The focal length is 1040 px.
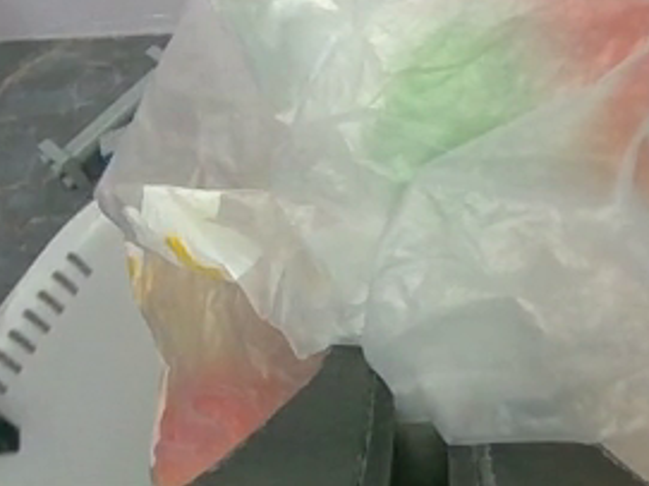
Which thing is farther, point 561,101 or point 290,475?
point 561,101

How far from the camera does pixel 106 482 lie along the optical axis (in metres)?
0.557

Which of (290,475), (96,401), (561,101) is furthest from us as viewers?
(96,401)

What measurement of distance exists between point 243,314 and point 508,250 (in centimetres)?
5.7

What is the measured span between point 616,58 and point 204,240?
0.208ft

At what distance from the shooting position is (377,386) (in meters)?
0.107

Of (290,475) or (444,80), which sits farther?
(444,80)

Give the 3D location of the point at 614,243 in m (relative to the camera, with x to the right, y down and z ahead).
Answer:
(0.030, 0.000, 0.104)

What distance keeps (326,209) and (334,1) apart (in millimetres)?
25

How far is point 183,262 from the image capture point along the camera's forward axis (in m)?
0.155

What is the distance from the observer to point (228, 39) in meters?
0.148

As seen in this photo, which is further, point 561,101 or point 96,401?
point 96,401

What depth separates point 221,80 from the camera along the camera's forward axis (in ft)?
0.494

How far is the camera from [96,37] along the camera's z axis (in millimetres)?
864

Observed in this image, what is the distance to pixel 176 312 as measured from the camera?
0.553 feet

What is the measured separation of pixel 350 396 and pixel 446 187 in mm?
25

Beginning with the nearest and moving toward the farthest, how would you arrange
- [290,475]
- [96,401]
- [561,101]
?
[290,475]
[561,101]
[96,401]

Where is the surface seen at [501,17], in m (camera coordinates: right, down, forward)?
(0.020, -0.026, 0.116)

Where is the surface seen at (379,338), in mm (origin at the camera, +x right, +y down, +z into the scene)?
(6, 10, 113)

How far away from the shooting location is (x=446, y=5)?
0.386ft

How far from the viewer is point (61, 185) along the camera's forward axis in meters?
0.783

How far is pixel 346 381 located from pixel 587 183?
3.3cm
